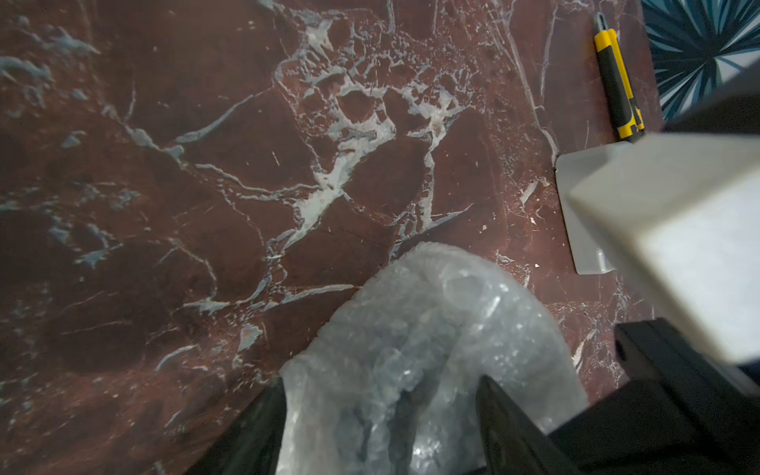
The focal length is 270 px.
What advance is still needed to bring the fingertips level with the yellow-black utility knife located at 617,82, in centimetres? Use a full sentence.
In the gripper's forward direction, the gap from the tips to the yellow-black utility knife located at 617,82 measures 31 cm.
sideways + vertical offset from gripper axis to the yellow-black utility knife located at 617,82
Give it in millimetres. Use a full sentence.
To line the gripper up with the yellow-black utility knife located at 617,82 in its own frame, it should move 291 mm right and 99 mm up.
